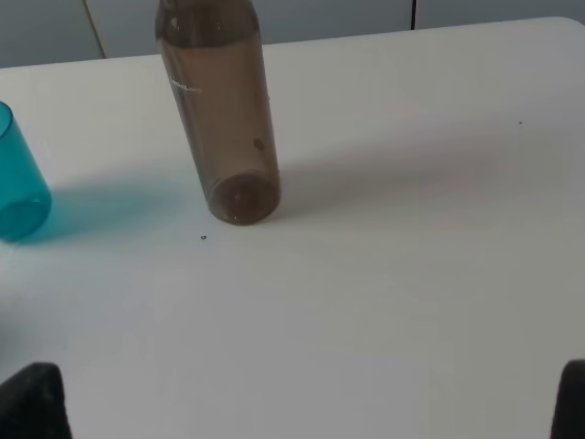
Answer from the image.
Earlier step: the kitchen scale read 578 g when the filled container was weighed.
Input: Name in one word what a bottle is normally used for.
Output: Storage
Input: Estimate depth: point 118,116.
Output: The depth is 0.582 m.
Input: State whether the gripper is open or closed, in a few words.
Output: The gripper is open.
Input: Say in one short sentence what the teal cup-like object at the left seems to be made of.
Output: It seems to be made of translucent plastic or glass.
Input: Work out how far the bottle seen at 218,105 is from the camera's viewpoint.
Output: Roughly 0.400 m from the viewpoint.
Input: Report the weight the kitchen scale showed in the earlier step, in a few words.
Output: 578 g
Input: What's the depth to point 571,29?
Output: Estimated at 0.629 m.
